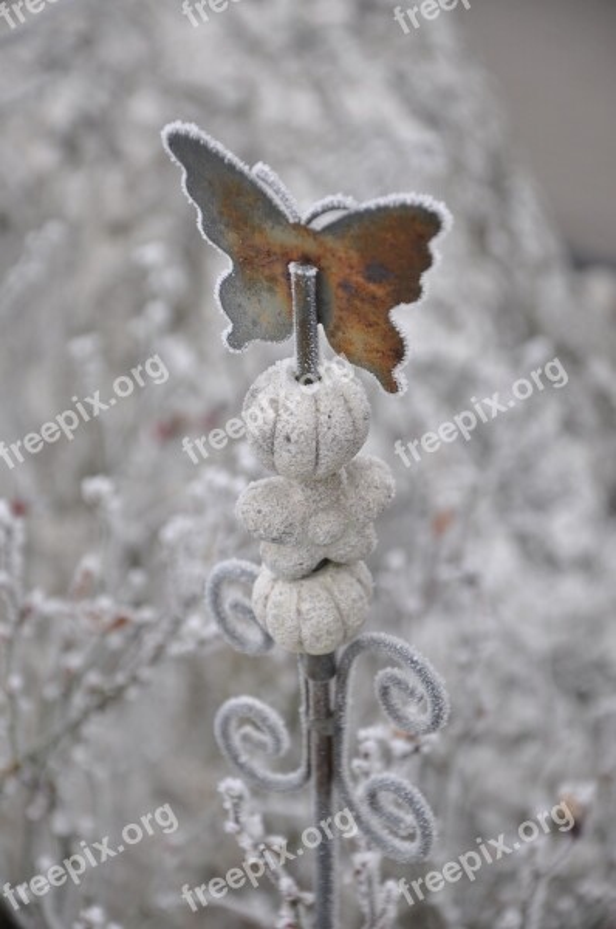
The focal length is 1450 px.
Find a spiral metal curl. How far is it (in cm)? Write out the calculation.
Pixel: (401, 706)
Endpoints: (389, 635), (393, 860)
Apparent span = √((393 - 389)² + (860 - 635)²) = 225 px
Real span ≈ 7.9 cm
Depth = focal length · real span / apparent span = 1450 · 7.9 / 225 = 50.9 cm
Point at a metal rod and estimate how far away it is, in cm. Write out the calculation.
Pixel: (318, 661)
Endpoints: (304, 267), (327, 926)
Apparent span = √((327 - 304)² + (926 - 267)²) = 659 px
Real span ≈ 23.9 cm
Depth = focal length · real span / apparent span = 1450 · 23.9 / 659 = 52.6 cm
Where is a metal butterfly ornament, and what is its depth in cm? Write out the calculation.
Pixel: (321, 240)
Endpoints: (163, 138), (414, 302)
Apparent span = √((414 - 163)² + (302 - 138)²) = 300 px
Real span ≈ 9.6 cm
Depth = focal length · real span / apparent span = 1450 · 9.6 / 300 = 46.4 cm
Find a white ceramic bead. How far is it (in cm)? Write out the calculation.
Pixel: (316, 517)
Endpoints: (251, 534), (392, 493)
Apparent span = √((392 - 251)² + (534 - 493)²) = 147 px
Real span ≈ 5.0 cm
Depth = focal length · real span / apparent span = 1450 · 5.0 / 147 = 49.3 cm
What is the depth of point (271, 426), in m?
0.47
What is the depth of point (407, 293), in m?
0.46
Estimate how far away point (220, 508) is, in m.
0.68
